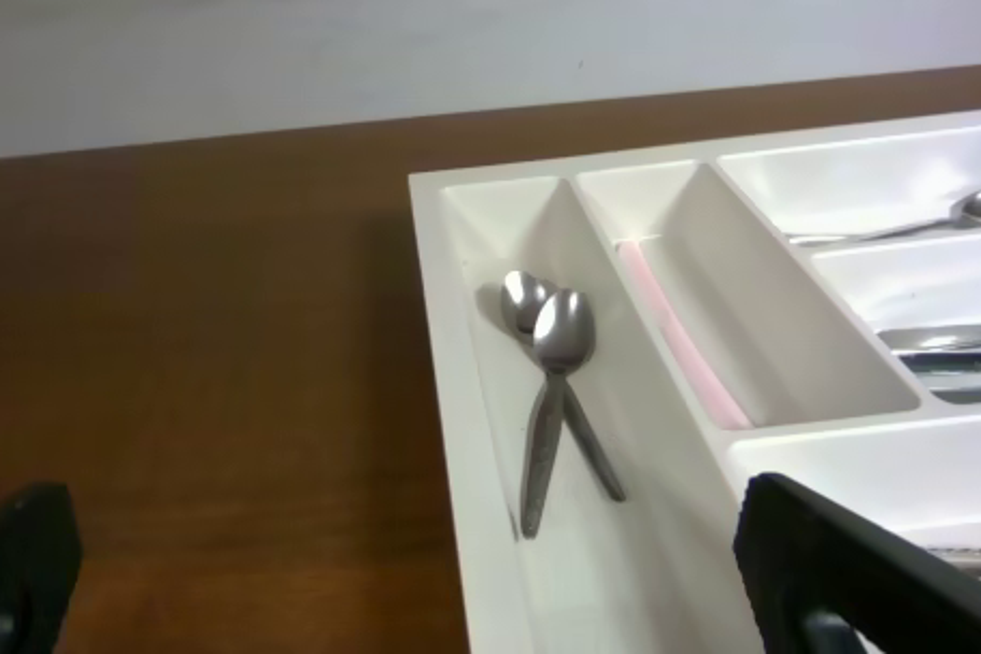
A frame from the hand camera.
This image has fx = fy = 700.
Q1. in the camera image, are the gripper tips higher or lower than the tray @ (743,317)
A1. Lower.

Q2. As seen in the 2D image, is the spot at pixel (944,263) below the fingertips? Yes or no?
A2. No.

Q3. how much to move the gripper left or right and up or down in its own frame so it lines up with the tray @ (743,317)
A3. 16.9 centimetres right, then 10.7 centimetres down.

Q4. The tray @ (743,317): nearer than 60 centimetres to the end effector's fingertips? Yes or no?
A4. Yes.

